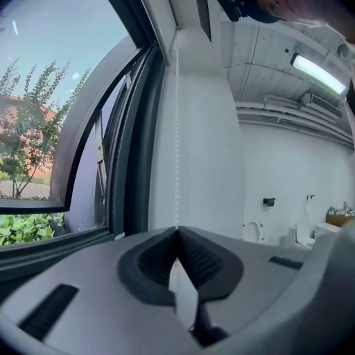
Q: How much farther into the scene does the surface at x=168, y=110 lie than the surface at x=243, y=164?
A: ~6.6 cm
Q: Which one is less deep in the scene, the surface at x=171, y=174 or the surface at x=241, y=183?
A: the surface at x=241, y=183
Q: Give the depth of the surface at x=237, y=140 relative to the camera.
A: ~22.6 cm
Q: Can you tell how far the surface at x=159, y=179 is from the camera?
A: ~26.3 cm
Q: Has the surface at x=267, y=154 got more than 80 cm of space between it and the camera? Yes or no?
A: yes
